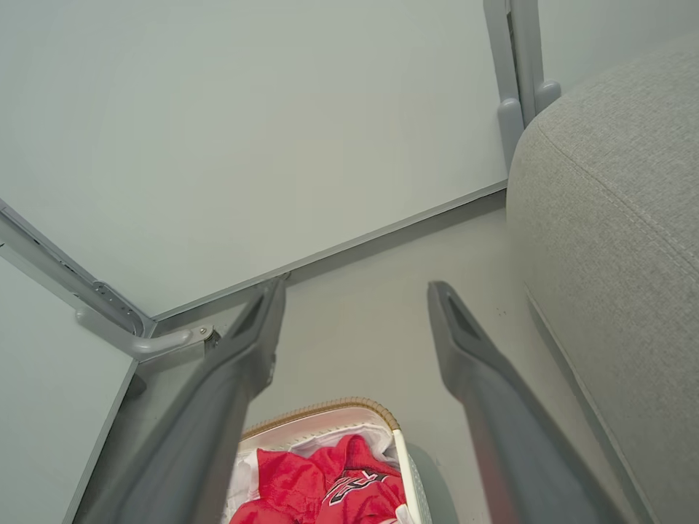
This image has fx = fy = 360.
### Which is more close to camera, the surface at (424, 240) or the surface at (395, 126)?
the surface at (395, 126)

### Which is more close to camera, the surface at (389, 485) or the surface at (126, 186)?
the surface at (389, 485)

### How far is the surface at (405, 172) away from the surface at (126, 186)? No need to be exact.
about 550 mm

